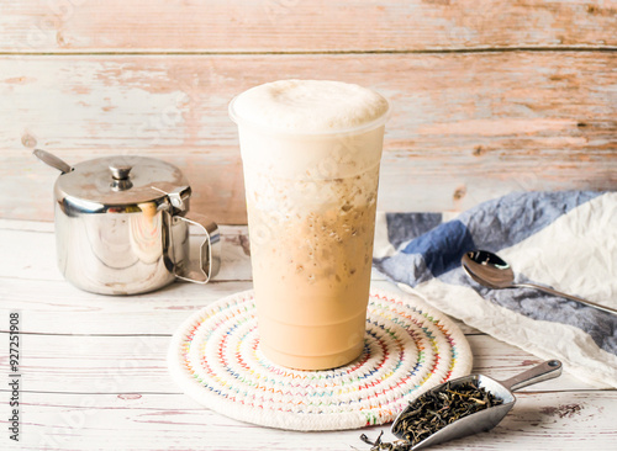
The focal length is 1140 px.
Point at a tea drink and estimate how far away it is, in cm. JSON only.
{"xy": [311, 213], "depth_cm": 66.4}
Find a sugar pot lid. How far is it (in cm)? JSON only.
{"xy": [120, 181], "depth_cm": 79.7}
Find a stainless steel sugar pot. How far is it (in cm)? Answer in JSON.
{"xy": [128, 224], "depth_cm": 78.5}
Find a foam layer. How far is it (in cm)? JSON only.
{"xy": [309, 106], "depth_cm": 65.4}
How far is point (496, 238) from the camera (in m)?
0.88
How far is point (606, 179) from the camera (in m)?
0.93
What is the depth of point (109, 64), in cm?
87.7
